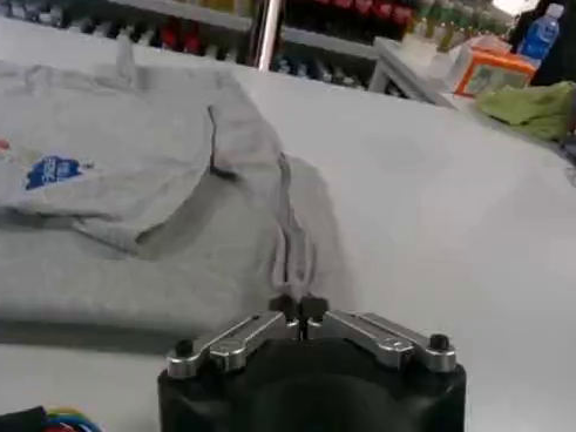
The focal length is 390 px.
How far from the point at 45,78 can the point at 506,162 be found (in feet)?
1.984

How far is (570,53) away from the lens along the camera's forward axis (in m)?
1.097

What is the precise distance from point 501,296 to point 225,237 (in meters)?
0.225

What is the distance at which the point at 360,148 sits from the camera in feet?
1.566

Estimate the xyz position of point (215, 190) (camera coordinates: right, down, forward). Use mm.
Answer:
(-60, -21, 323)

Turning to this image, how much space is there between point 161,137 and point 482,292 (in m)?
0.319

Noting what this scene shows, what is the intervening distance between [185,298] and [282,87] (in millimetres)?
439

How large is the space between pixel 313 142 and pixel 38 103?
0.942 feet

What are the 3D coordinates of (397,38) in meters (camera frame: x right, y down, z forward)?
(0.383, -0.624, 1.369)

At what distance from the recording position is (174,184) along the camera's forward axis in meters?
0.302

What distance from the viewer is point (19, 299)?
7.84 inches

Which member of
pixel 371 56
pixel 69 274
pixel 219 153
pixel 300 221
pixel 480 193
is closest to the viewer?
pixel 69 274

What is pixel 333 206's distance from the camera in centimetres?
35.9

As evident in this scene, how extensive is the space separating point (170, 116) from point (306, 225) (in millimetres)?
208

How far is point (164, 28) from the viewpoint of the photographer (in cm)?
135.3

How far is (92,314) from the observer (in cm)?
20.4

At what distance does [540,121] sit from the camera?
0.712 m

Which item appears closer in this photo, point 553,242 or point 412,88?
point 553,242

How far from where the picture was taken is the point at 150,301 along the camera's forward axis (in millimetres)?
218

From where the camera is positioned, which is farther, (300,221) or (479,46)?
(479,46)

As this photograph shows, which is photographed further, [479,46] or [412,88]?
[412,88]

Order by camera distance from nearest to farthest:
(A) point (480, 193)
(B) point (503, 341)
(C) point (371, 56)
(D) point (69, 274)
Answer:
(D) point (69, 274), (B) point (503, 341), (A) point (480, 193), (C) point (371, 56)

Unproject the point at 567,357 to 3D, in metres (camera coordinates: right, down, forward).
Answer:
(0.199, 0.101, 0.271)
